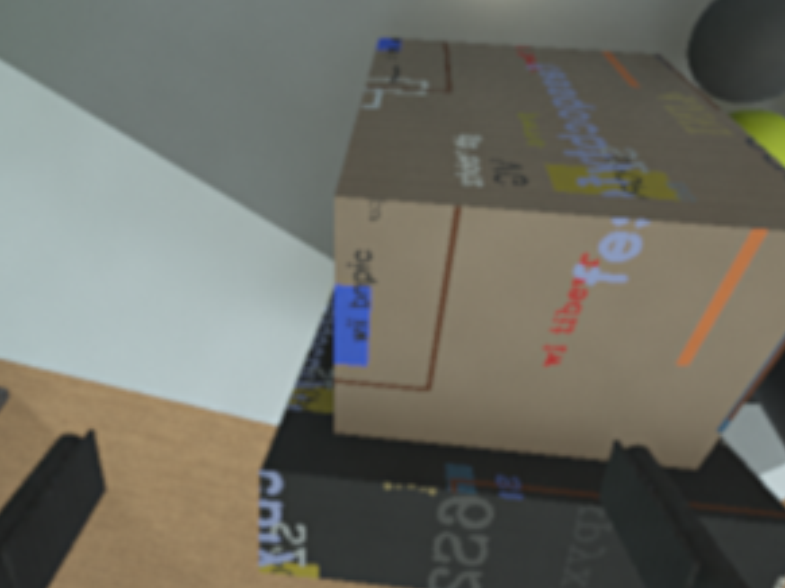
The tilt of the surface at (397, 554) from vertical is 70 degrees.
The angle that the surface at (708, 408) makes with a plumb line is 90 degrees.
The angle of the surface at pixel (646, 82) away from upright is 0 degrees.
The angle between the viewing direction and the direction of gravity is 39 degrees.
